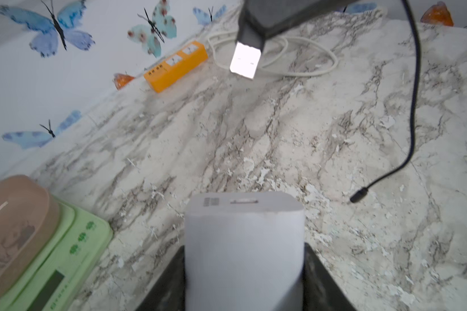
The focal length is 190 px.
Planning a pinch grasp on the orange power strip near column 182, row 62: how wide is it?
Approximately 53 millimetres
Give the depth of the orange power strip near column 182, row 62 relative to the camera.
Approximately 458 millimetres
I need the length of the orange power strip near column 182, row 62.
Approximately 158 millimetres
Depth-wise, which is further back, the white charger block near column 245, row 230 or the scale near column 45, row 288?
The scale
